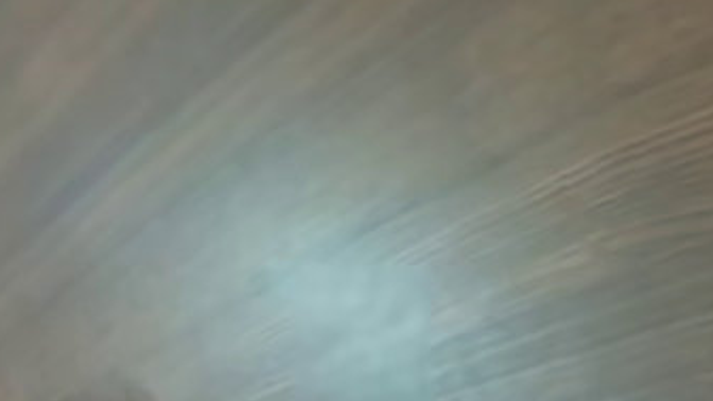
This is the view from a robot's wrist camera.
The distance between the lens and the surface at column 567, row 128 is 22.9 cm.
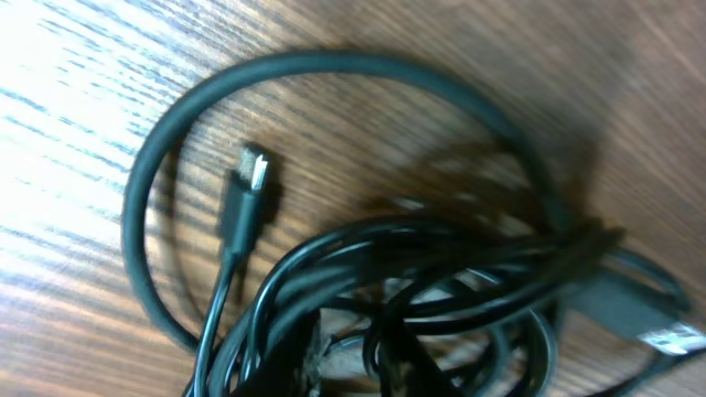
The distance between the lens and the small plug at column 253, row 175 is 7.5 cm.
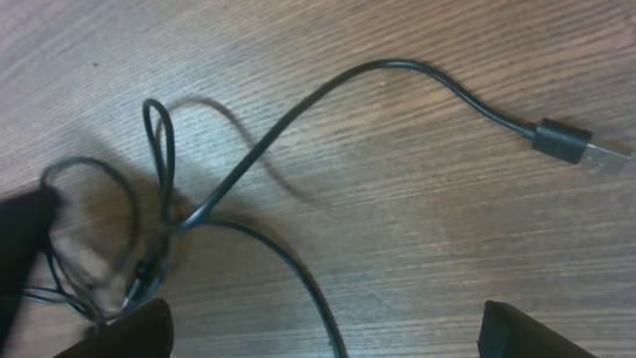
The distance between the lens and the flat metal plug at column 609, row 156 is 13.2 cm.
